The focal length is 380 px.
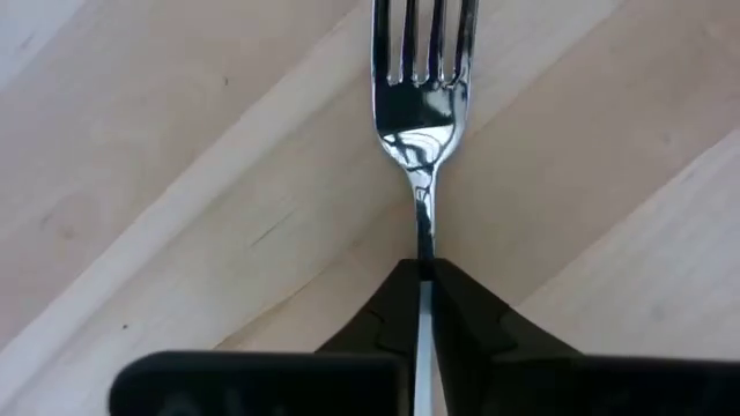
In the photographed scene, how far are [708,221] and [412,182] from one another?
8.7cm

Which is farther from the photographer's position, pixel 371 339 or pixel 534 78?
pixel 534 78

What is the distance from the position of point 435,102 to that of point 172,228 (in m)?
0.077

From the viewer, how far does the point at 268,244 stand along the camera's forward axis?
0.335 feet

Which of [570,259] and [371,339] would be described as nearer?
[371,339]

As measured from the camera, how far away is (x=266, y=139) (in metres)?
0.097

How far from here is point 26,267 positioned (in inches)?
3.95

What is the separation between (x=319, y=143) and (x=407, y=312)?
0.165 ft

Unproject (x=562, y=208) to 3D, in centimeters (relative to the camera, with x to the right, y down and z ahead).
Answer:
(5.3, -0.1, 10.4)

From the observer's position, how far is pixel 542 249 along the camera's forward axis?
106mm

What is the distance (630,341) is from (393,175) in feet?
0.288

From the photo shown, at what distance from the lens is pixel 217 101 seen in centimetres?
9.5

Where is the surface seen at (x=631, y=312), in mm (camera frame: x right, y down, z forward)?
(77, 30, 110)

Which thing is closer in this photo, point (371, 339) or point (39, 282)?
point (371, 339)

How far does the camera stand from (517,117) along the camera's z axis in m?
0.099

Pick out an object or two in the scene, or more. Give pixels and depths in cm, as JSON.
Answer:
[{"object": "fork", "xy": [421, 98], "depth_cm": 9.3}]

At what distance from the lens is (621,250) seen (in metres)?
0.107

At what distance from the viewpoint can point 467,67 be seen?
93 millimetres
